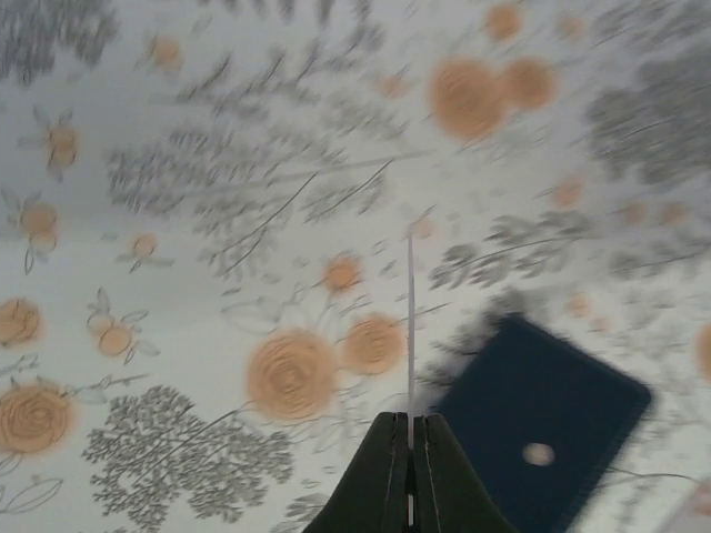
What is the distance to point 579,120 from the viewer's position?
271 mm

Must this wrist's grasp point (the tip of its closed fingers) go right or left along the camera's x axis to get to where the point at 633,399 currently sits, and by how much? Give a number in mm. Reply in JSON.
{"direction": "right", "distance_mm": 102}

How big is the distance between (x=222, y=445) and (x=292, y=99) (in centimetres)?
16.7

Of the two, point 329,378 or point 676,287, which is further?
point 676,287

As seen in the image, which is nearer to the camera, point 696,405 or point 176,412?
point 176,412

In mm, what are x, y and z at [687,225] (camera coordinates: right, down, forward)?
(206, -25, 278)

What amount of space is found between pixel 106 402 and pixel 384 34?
22.2 cm

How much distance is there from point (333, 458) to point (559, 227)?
0.563ft

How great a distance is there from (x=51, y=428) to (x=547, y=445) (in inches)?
8.10

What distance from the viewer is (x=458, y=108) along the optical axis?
258 millimetres

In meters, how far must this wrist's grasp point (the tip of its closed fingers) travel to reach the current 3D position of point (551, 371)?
0.139

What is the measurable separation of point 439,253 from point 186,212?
12.4cm

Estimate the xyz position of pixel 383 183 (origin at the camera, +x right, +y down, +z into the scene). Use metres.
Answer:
(0.015, -0.042, 0.246)

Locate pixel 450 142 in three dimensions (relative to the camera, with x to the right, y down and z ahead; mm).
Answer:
(51, -67, 255)

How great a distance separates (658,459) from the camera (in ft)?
0.851

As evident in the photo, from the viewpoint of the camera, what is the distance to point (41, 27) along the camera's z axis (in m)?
0.225

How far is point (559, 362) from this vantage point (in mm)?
210

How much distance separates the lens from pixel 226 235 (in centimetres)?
23.0

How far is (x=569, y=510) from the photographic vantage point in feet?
0.575

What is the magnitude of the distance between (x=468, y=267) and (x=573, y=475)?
4.35 inches

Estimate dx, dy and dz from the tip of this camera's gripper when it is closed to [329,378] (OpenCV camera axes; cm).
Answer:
(-2.3, 1.9, 13.7)

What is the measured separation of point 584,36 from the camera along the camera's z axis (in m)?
0.277

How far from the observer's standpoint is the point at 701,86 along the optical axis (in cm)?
29.0

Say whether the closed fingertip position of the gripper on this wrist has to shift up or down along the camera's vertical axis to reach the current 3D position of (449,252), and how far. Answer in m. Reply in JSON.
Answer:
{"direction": "up", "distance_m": 0.041}

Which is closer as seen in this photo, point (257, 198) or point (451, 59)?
point (257, 198)
